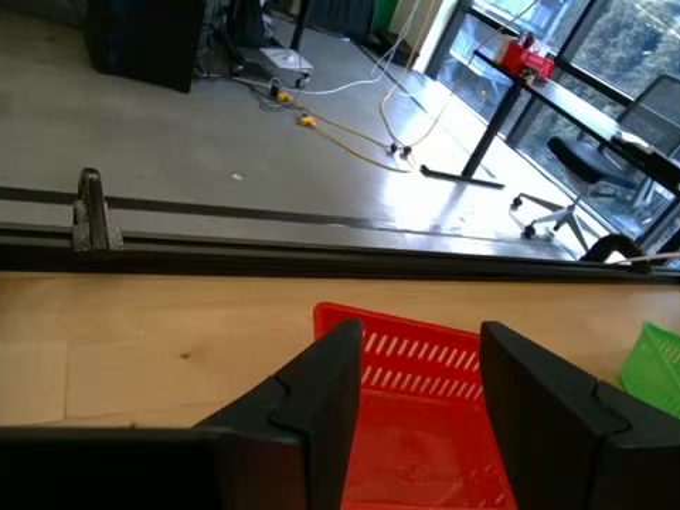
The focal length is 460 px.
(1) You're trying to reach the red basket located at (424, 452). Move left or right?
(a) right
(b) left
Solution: a
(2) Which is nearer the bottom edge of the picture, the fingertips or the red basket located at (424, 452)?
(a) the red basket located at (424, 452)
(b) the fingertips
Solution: a
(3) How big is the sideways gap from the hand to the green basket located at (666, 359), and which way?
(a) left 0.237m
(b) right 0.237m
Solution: b
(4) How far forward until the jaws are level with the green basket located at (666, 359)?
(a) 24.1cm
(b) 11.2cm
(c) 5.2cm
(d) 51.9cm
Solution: a
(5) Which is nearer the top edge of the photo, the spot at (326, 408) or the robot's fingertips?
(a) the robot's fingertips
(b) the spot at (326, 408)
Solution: a
